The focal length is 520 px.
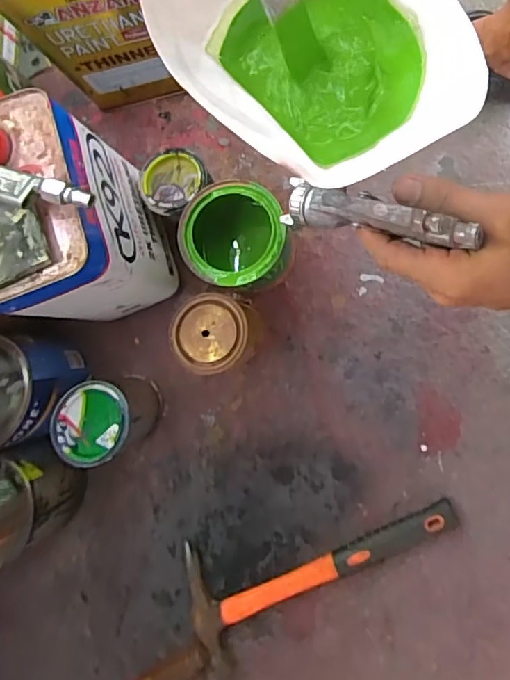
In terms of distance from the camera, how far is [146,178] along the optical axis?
0.57 metres

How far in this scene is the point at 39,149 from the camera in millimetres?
429

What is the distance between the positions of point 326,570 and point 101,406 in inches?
11.18

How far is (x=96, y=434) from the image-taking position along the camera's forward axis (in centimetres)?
58.3

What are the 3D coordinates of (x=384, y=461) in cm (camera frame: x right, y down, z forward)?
(15.0, 11.7, 62.5)

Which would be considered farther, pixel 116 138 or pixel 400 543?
pixel 116 138

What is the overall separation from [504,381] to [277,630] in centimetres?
35.4

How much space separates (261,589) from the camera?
2.112ft

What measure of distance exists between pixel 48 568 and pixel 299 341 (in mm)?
348

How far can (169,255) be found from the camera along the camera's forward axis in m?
0.63

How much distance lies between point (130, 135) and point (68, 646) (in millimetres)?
567

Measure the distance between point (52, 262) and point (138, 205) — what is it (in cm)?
17.8

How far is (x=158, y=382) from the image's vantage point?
67.1 centimetres

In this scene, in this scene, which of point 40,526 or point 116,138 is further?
point 116,138

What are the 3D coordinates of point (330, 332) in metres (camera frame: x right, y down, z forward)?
(0.092, -0.020, 0.623)

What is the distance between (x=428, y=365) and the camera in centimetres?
61.7

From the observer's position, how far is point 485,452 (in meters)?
0.61

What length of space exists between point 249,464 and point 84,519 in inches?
7.31

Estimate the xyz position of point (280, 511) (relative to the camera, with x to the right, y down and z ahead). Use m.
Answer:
(0.037, 0.164, 0.649)

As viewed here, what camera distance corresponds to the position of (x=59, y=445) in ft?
1.92
